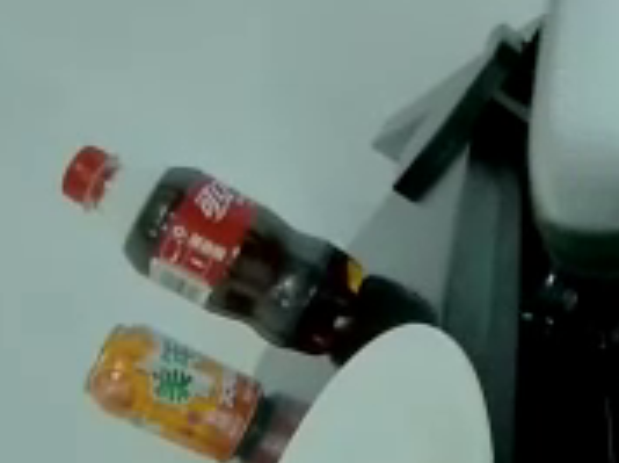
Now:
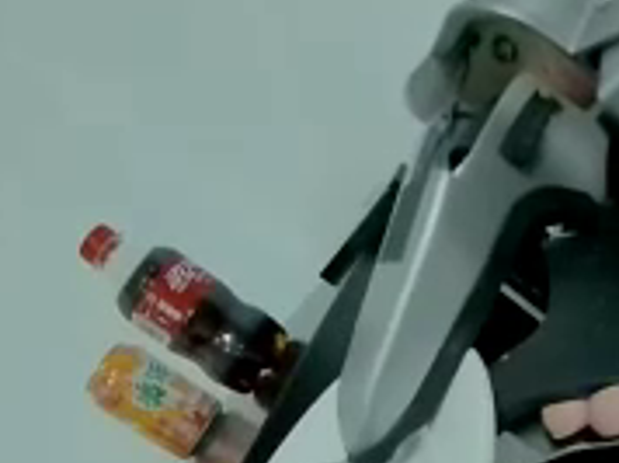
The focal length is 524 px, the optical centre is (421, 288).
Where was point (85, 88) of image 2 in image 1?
[27, 51]
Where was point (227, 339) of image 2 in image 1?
[289, 285]
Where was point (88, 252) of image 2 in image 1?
[75, 187]
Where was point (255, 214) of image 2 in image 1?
[242, 171]
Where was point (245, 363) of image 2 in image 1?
[317, 312]
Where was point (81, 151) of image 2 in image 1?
[29, 126]
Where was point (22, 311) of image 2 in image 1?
out of view
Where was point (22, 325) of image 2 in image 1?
out of view
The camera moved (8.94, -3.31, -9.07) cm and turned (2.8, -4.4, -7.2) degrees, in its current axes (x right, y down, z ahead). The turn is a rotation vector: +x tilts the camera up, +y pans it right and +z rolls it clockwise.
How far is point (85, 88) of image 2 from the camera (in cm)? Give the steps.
Match in image 1: (27, 51)
Lens distortion: too large to triangulate
Depth by eye ≈ 70.5 cm
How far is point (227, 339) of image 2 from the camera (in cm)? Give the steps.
Match in image 1: (289, 285)
Lens distortion: too large to triangulate
Depth by eye ≈ 35.2 cm
